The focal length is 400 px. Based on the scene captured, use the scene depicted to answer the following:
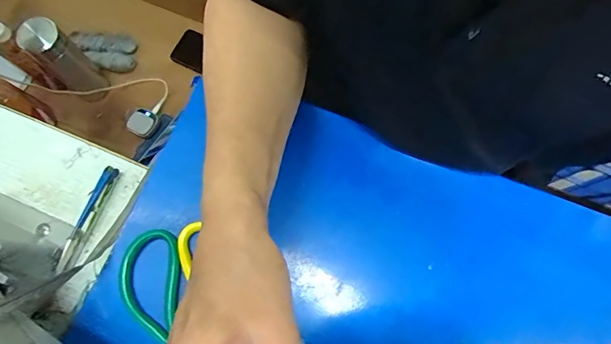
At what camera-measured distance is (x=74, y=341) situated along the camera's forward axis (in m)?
0.336

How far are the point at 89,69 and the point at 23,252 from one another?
696 mm

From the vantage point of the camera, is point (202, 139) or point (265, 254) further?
point (202, 139)

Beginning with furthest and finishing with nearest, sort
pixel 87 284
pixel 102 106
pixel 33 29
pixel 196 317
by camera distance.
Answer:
pixel 102 106 → pixel 33 29 → pixel 87 284 → pixel 196 317

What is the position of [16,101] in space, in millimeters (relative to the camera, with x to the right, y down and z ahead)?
(-523, -127, 723)

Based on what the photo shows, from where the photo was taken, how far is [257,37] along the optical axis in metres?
0.311

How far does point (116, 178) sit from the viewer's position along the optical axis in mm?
415

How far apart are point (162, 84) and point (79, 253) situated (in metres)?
0.618

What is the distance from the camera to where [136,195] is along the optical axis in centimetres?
39.6

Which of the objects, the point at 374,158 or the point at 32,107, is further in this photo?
the point at 32,107

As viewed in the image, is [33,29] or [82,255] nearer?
[82,255]

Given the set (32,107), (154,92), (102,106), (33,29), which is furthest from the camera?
(154,92)

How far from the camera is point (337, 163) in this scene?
0.416 meters

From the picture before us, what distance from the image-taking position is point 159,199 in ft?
1.272

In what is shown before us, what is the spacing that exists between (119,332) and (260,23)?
293 millimetres

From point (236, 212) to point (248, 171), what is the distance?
3.1 cm

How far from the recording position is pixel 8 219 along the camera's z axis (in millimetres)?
377

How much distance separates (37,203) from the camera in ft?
1.328

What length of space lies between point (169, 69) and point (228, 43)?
69.3 centimetres

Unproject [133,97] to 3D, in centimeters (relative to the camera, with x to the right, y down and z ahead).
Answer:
(-38.4, -16.6, 89.4)

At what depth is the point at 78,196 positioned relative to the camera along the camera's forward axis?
0.416m

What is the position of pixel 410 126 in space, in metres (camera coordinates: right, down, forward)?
(0.103, -0.044, 0.392)

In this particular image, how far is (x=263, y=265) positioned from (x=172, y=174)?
203 millimetres
